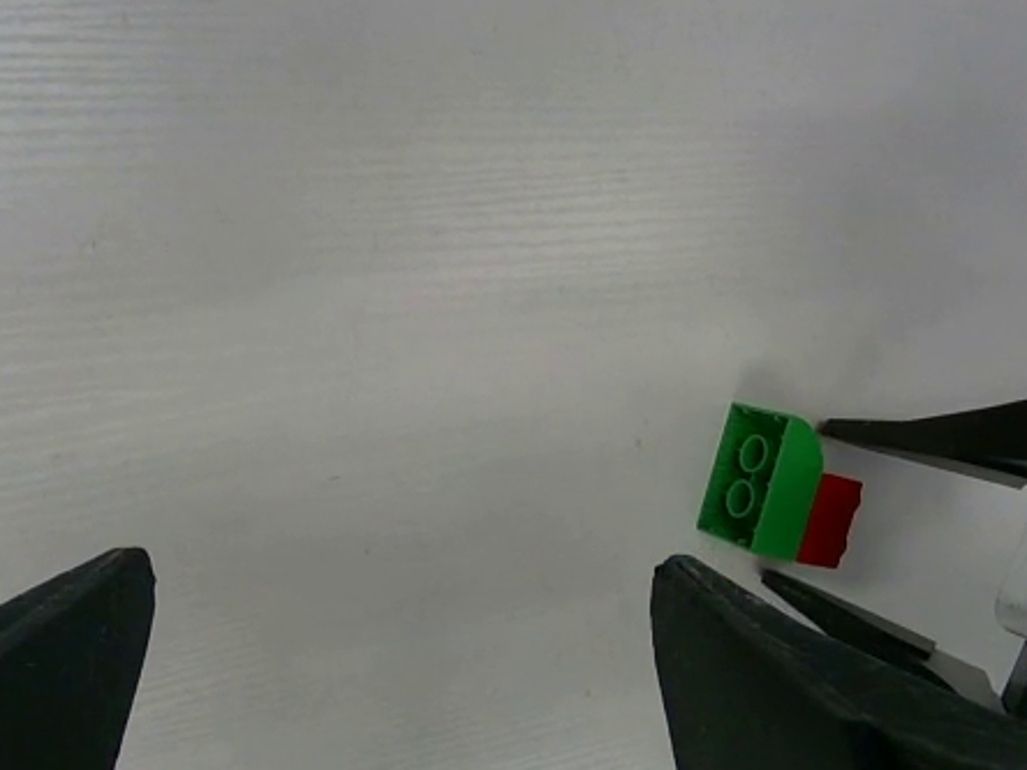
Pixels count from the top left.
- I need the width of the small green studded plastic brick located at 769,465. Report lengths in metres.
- around 0.035 metres
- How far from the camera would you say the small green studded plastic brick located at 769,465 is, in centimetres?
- around 29.9 centimetres
